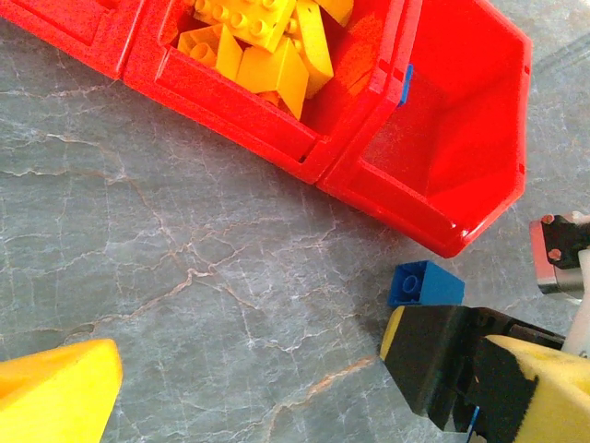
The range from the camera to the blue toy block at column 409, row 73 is 29.0 centimeters.
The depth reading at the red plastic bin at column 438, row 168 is 30.3 centimeters.
